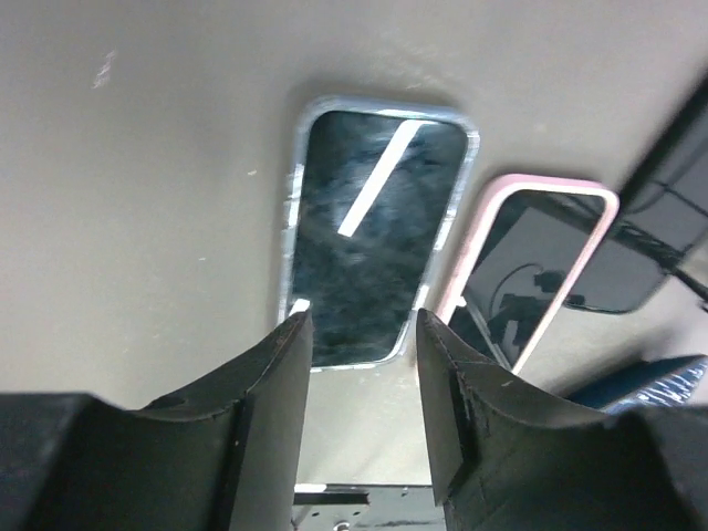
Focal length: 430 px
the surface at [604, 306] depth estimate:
27.7 cm
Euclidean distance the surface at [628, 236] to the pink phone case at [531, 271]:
6.1 cm
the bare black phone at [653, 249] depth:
25.4 cm
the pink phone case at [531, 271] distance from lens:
23.7 cm
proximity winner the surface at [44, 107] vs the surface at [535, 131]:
The surface at [44, 107]
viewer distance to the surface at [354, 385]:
27.9 cm
